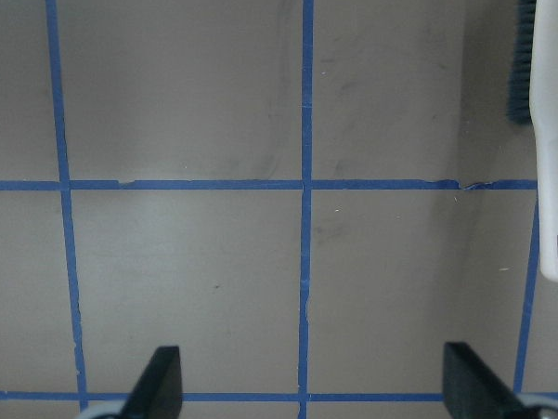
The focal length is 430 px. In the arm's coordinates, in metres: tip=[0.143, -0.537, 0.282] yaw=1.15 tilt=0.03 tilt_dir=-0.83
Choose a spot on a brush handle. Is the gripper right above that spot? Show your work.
Brush handle: at (551, 147)
Spot straight below the gripper: (293, 221)
Offset right in the image ~ 0.220 m
Offset up in the image ~ 0.073 m
Image right, in the arm's axes = (cos(yaw), sin(yaw)) = (cos(1.15), sin(1.15)) = (0.408, 0.913)
Image up, in the arm's axes = (-sin(yaw), cos(yaw)) = (-0.913, 0.408)
Move = offset right * image right + offset up * image up = 0.220 * (0.408, 0.913) + 0.073 * (-0.913, 0.408) = (0.023, 0.231) m
New position = tip + move = (0.143, -0.537) + (0.023, 0.231) = (0.166, -0.306) m
Distance to move = sqrt(0.023**2 + 0.231**2) = 0.232 m
Lined up (within 0.02 m)? 0.232 >= 0.02, so no
